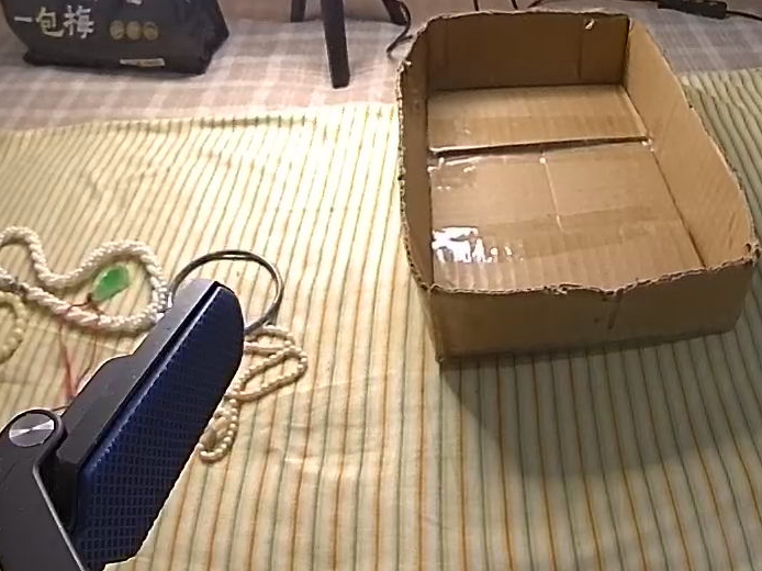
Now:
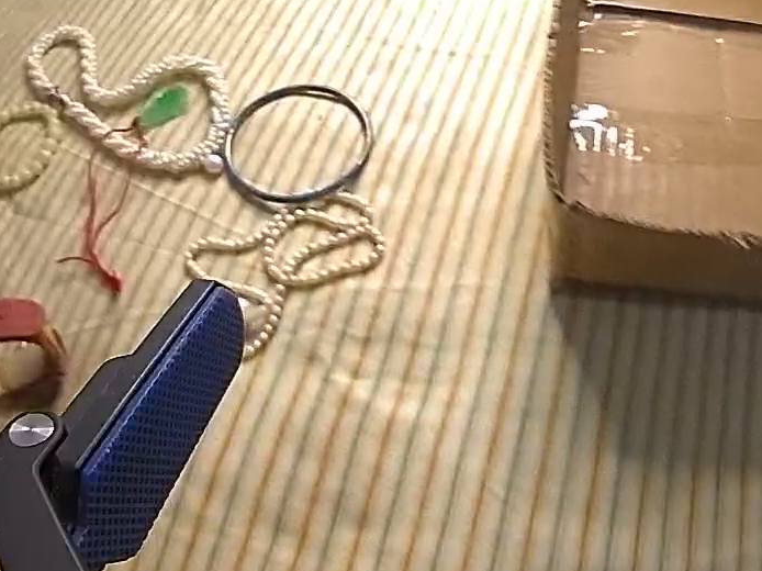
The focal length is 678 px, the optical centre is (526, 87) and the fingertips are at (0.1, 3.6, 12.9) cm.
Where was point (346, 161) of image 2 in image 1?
[264, 302]
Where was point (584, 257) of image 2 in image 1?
[455, 333]
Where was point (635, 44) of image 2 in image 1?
[475, 177]
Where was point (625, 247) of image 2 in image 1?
[482, 317]
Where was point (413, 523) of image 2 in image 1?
[373, 556]
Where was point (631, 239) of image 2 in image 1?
[484, 308]
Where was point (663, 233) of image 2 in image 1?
[503, 295]
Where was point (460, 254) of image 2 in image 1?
[366, 356]
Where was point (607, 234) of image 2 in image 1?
[465, 308]
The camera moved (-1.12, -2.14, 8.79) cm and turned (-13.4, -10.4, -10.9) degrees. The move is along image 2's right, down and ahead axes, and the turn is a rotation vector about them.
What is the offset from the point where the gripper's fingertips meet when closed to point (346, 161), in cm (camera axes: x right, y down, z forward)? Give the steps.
Same point in image 1: (264, 302)
Lens distortion: too large to triangulate
Depth by eye ≈ 29.6 cm
Right of the camera ≈ -8.1 cm
Down from the camera ≈ 3.3 cm
Offset = (right, down, depth) − fingertips = (-8.1, 3.3, 29.6) − (0.1, 3.6, 12.9) = (-8.2, -0.3, 16.7) cm
Between the fingers? no
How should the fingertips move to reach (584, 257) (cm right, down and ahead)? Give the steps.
Same point in image 1: (455, 333)
Lens distortion: too large to triangulate
Depth by eye ≈ 22.9 cm
Right of the camera ≈ 2.0 cm
Down from the camera ≈ 5.9 cm
Offset = (right, down, depth) − fingertips = (2.0, 5.9, 22.9) − (0.1, 3.6, 12.9) = (1.9, 2.3, 10.0) cm
Between the fingers? no
